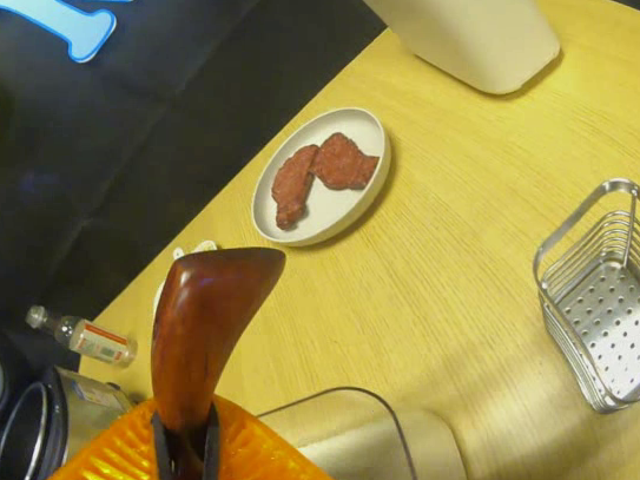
Between pixel (495, 263) and pixel (51, 26), the lens is nearest to pixel (495, 263).
Pixel (376, 278) is at a depth of 0.368 metres.
Comparing pixel (371, 355) with pixel (22, 26), the nearer to the camera is pixel (371, 355).
Taking depth into account, pixel (228, 230) and pixel (371, 355) are 0.373 metres apart.
Measured in 3D, the distance from pixel (376, 278) to pixel (51, 26) is 0.676 metres.
The photo places pixel (228, 230) at a depth of 0.608 metres.
A string stretched from pixel (186, 12) to pixel (495, 263) would measure 0.620 metres.
